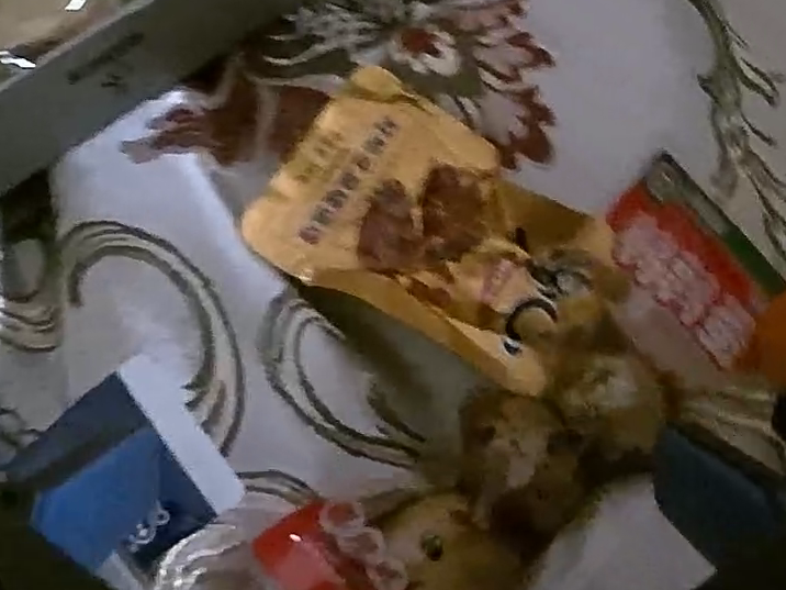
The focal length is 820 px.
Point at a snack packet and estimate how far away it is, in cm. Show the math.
Location: (390, 206)
Edges: (298, 146), (589, 345)
Size in the image = √((589 − 298)² + (345 − 146)²) = 353 px
True size ≈ 9.2 cm
Depth = focal length × true size ÷ size in the image = 820 × 9.2 ÷ 353 = 21.4 cm
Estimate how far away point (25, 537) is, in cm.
7.9
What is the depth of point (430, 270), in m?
0.21
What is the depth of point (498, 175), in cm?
22.0
